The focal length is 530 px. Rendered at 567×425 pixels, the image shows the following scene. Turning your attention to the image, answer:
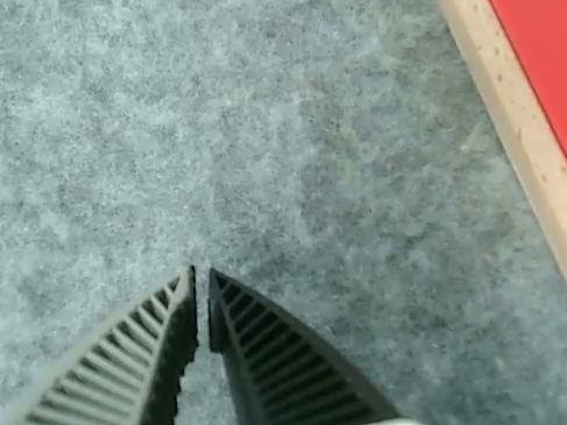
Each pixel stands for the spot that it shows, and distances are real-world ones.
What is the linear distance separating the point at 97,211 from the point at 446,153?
0.319 ft

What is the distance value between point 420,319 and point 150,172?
82mm

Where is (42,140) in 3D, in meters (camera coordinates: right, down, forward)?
(-0.067, -0.020, 0.143)

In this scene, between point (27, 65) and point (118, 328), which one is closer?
point (118, 328)

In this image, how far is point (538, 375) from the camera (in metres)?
0.143

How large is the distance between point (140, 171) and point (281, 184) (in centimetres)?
3.9

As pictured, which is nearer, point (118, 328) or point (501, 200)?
point (118, 328)

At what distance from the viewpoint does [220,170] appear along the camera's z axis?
145 mm

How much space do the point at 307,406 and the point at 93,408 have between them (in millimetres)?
34

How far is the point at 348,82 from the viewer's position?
0.152m

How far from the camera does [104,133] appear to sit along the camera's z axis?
14.5 cm

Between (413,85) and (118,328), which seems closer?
(118,328)

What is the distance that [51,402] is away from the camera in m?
0.082

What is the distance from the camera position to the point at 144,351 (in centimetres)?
9.5

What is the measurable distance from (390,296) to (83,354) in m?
0.082

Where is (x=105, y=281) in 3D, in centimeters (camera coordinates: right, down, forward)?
(-4.8, 1.8, 13.9)

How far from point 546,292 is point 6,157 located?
15.0 centimetres

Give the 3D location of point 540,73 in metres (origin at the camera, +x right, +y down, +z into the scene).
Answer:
(0.069, -0.037, 0.148)

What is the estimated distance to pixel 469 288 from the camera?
0.145 metres

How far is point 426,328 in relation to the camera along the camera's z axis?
142 millimetres

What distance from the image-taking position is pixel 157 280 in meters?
0.138
